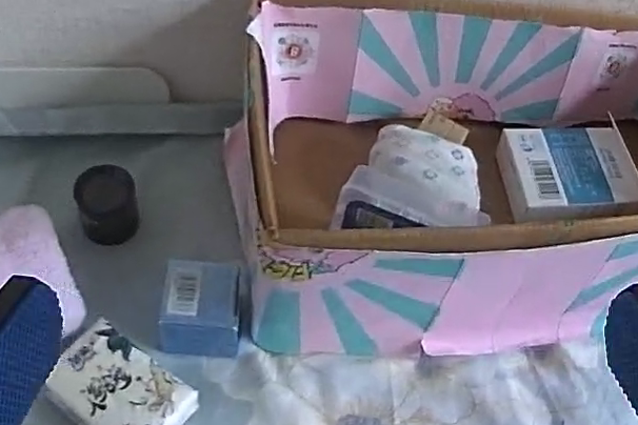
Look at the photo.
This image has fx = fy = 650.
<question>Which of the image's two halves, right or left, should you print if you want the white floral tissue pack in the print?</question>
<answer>left</answer>
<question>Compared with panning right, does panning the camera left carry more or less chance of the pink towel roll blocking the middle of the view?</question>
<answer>more</answer>
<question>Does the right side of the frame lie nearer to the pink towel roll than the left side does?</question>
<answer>no</answer>
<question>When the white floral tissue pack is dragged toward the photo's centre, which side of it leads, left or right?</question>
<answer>right</answer>
